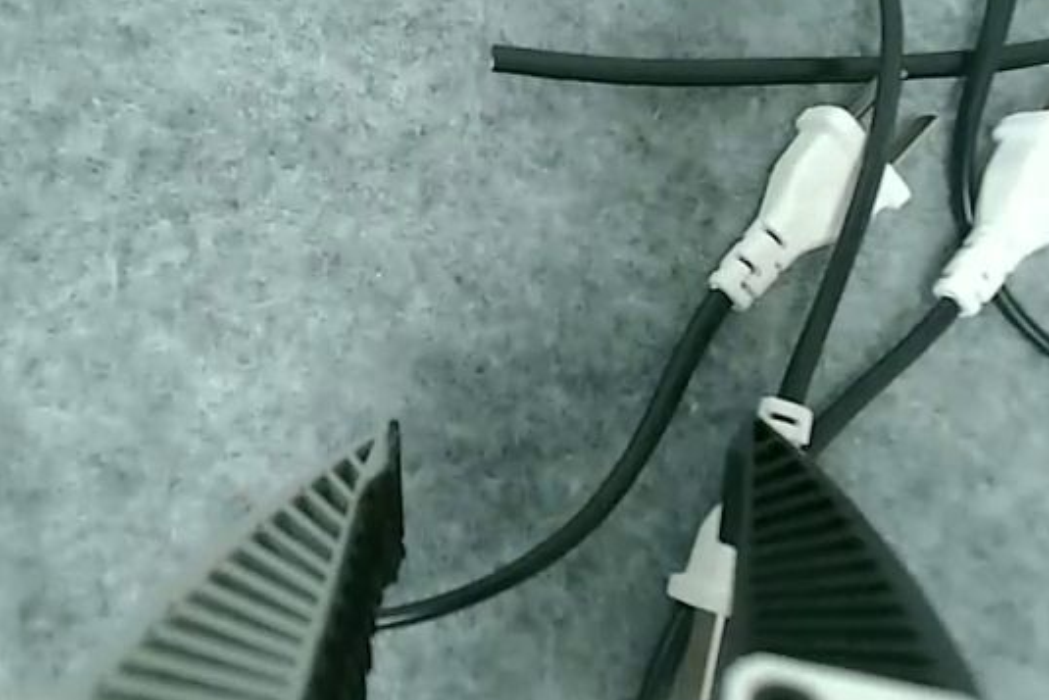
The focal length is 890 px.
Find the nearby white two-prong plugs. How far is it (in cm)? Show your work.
Location: (804, 183)
Opposite edges: (746, 307), (853, 115)
Size in pixels = √((853 − 746)² + (307 − 115)²) = 220 px
True size ≈ 3.5 cm
Depth = focal length × true size / size in pixels = 890 × 3.5 / 220 = 14.2 cm
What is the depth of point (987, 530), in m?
0.149
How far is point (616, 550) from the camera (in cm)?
14.0
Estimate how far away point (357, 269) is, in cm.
13.7
